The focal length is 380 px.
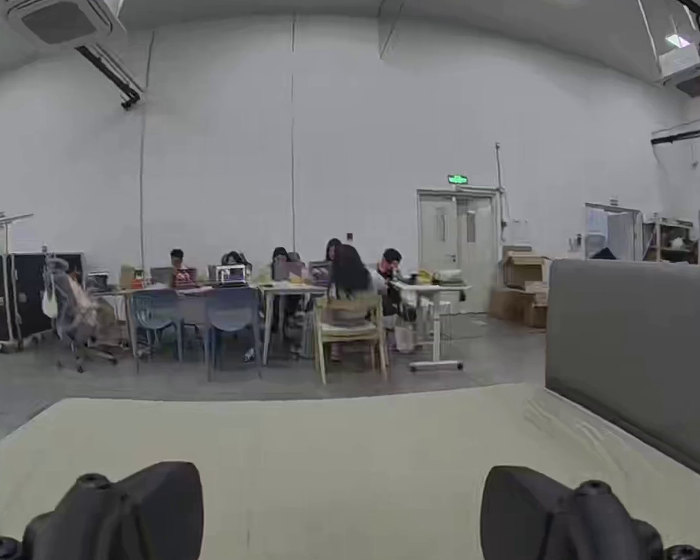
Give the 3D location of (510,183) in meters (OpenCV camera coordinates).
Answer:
(2.973, -1.815, 6.504)

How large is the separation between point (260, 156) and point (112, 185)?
2.642 metres

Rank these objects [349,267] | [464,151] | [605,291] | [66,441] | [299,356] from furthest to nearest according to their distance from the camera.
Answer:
[464,151] → [299,356] → [349,267] → [605,291] → [66,441]

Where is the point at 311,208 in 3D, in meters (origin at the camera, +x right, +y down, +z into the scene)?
(-0.627, -1.170, 6.052)

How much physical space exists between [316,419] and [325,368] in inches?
92.24

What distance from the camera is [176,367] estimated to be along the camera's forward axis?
11.305ft

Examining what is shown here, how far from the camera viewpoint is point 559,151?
6.620m

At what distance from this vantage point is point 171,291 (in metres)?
3.297

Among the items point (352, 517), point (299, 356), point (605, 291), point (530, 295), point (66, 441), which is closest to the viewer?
point (352, 517)

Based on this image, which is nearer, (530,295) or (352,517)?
(352,517)

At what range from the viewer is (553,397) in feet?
4.045

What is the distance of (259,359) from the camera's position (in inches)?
138.54

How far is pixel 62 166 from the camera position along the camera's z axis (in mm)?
5389

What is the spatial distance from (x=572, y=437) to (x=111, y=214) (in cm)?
684.0

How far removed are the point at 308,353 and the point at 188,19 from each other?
627.8cm

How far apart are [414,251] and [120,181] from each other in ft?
17.059

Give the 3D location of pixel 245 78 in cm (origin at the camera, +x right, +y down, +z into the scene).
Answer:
(-176.6, -345.6, 575.7)

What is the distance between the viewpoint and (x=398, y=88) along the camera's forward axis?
611.7 cm

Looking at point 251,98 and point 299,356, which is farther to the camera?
point 251,98

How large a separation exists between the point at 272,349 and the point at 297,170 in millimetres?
3104

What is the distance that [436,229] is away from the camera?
21.247 feet

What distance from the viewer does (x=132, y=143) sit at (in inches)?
219.11

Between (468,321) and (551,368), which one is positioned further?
(468,321)
